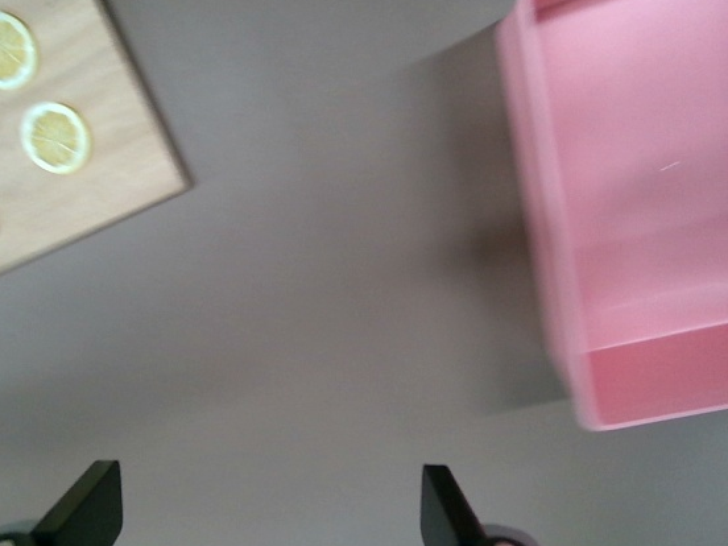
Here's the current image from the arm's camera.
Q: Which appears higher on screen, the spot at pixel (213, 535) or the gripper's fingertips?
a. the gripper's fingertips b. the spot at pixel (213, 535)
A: a
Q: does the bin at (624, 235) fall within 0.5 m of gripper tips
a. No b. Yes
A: b
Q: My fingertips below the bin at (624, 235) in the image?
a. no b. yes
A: b
